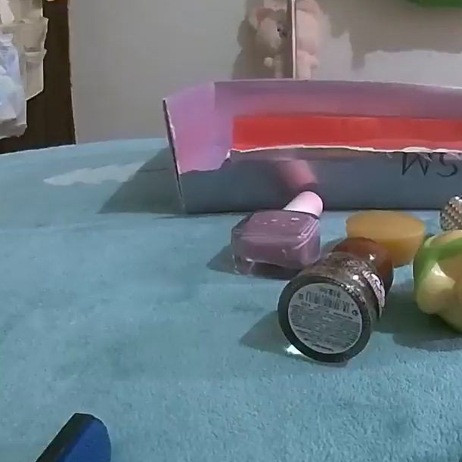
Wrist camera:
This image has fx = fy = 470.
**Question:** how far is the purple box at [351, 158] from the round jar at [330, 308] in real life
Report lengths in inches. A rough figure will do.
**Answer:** 5

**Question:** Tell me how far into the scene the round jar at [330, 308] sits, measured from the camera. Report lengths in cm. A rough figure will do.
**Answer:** 14

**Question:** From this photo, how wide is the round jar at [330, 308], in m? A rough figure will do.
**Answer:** 0.03

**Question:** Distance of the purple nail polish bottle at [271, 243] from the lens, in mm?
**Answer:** 197

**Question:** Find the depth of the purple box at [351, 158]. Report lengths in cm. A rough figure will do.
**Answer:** 25

